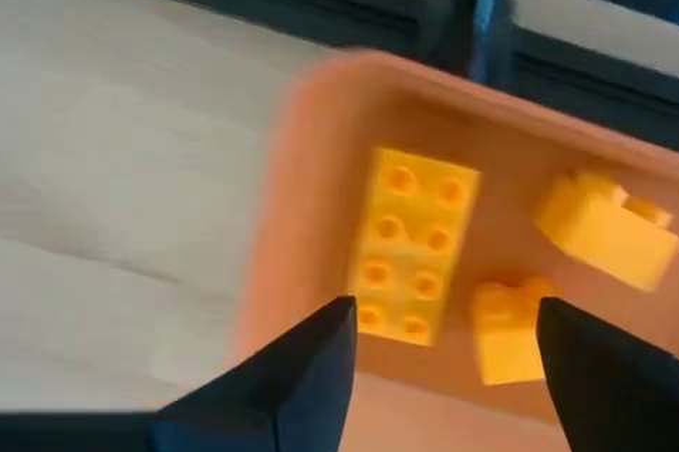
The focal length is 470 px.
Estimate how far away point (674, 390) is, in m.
0.06
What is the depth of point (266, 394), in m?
0.07
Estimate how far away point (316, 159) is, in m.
0.17
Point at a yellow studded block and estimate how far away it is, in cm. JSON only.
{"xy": [422, 189], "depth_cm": 14.0}
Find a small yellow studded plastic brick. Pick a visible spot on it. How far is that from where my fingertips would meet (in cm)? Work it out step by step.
Where the fingertips would meet: pixel (451, 326), depth ≈ 10.9 cm
Small yellow studded plastic brick: pixel (504, 306), depth ≈ 15.9 cm
Forward = object depth - fingertip depth = 15.9 - 10.9 = 5.0 cm
Right of the fingertips ≈ 2.3 cm
Down from the fingertips ≈ 0.2 cm
Distance = √(forward² + right² + down²) = √(5.0² + 2.3² + 0.2²) = 5.5 cm
